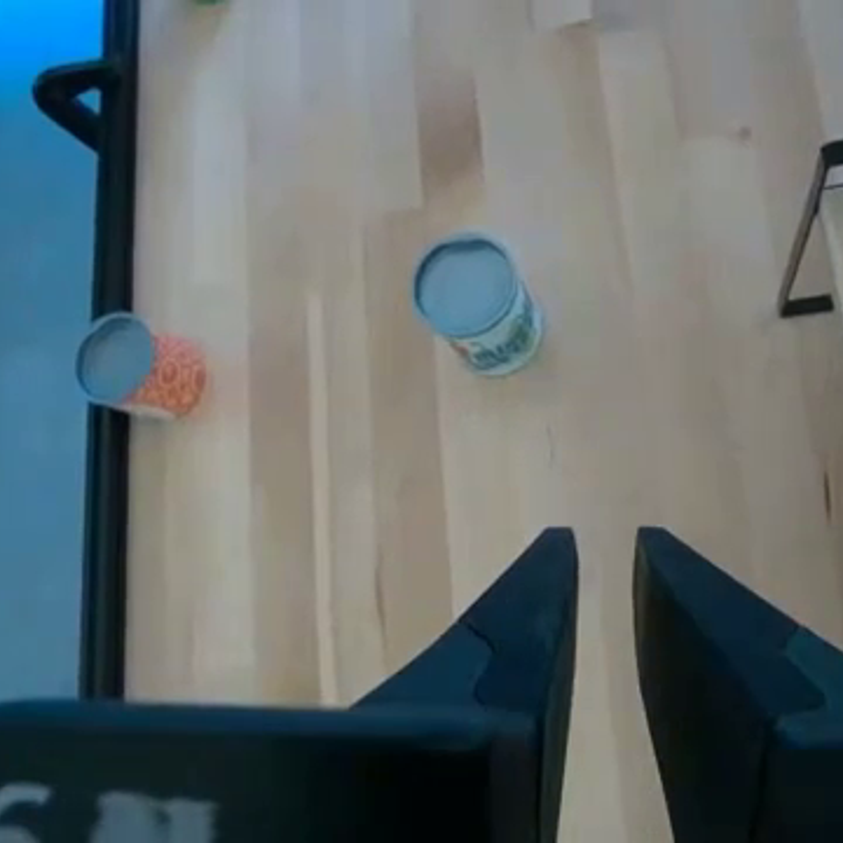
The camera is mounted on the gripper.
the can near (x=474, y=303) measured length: 9.6 cm
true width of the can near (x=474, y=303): 5.9 cm
